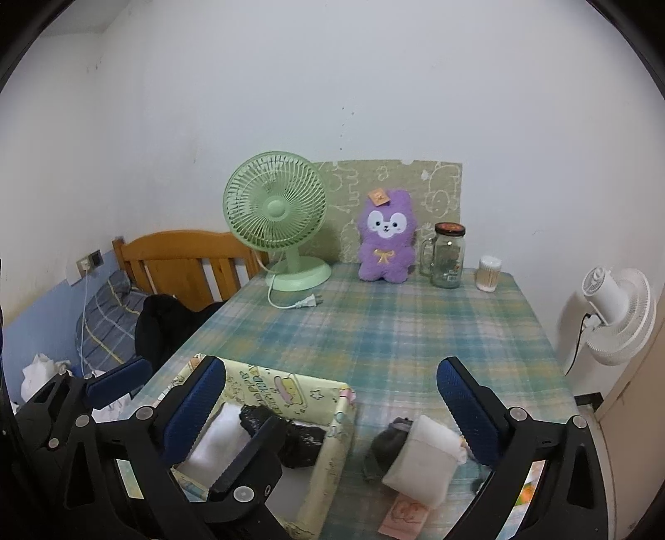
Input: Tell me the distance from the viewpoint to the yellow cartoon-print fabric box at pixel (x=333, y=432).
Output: The yellow cartoon-print fabric box at pixel (x=333, y=432) sits about 18.8 cm away.
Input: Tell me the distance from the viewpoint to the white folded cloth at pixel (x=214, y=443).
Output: The white folded cloth at pixel (x=214, y=443) sits about 25.2 cm away.
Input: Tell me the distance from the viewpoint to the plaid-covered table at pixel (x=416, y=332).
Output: The plaid-covered table at pixel (x=416, y=332) sits about 43.2 cm away.
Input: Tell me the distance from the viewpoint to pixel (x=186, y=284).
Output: Pixel (x=186, y=284) sits about 93.3 cm away.
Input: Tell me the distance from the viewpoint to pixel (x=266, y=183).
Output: Pixel (x=266, y=183) sits about 46.1 cm away.
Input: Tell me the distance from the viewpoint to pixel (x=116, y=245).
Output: Pixel (x=116, y=245) sits about 97.8 cm away.
